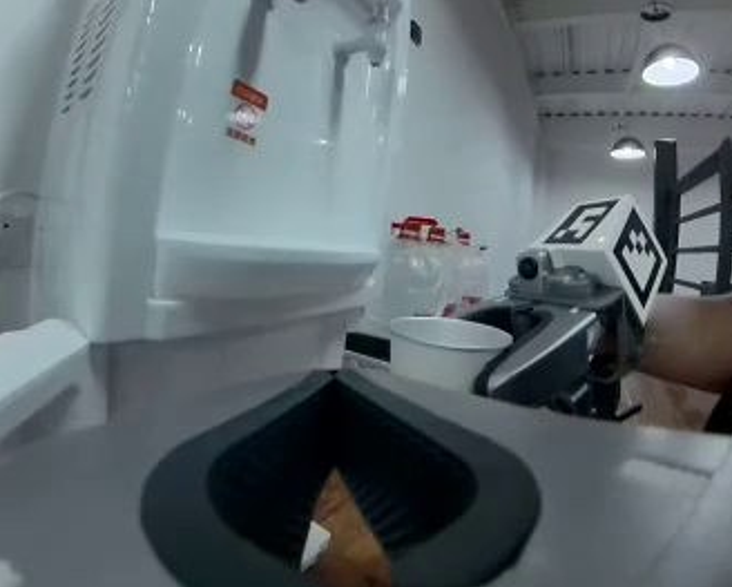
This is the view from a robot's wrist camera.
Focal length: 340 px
How far away does point column 585, row 255 sit from the point where this was shot?
Options: 23.3 cm | 11.2 cm
Answer: 23.3 cm
distance from camera to point column 43, row 123?
Options: 66.3 cm | 144.7 cm | 30.4 cm | 315.6 cm
Answer: 30.4 cm
Looking at this photo, what's the depth of point column 565, row 21?
Options: 261.7 cm | 1234.3 cm | 568.3 cm
Answer: 261.7 cm
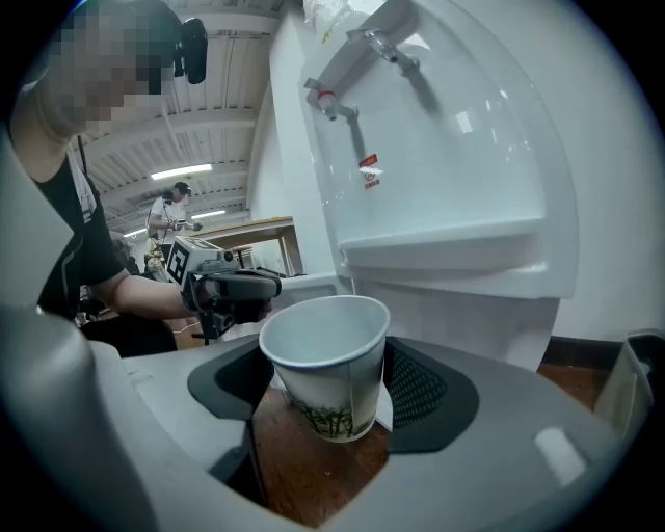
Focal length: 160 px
How far away does point column 348, row 335 sit from the point where this was shot?
Options: 9.9 cm | 5.6 cm
Answer: 9.9 cm
distance from camera to point column 200, row 243?
Options: 13.7 cm | 8.6 cm | 21.8 cm | 34.8 cm
Answer: 21.8 cm
Looking at this photo, what's the depth of point column 409, row 245?
Options: 12.5 cm | 24.2 cm | 46.7 cm | 6.5 cm
Answer: 12.5 cm
